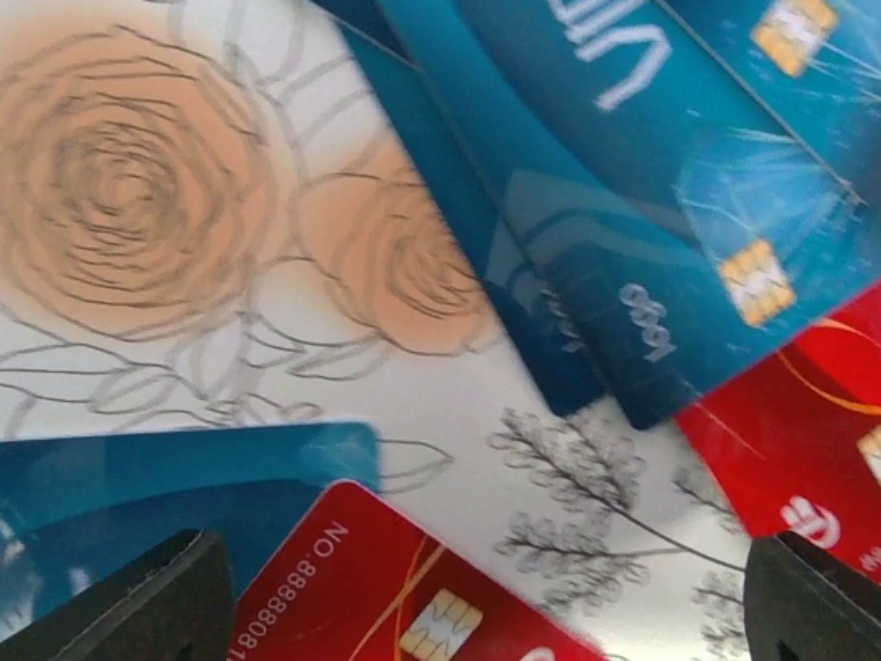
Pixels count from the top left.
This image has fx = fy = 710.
Down or up in the image: which way moves the gripper away from the red card @ (376, 625)? Return JSON.
Answer: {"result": "up"}
Toward which side of the frame must the red card @ (376, 625) be moved to get to the blue VIP card @ (857, 17)? Say left or right. Return JSON.
Answer: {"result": "right"}
To drag the red card @ (376, 625) across to the blue VIP card @ (857, 17), does it go up or down in the image? Return JSON.
Answer: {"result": "up"}
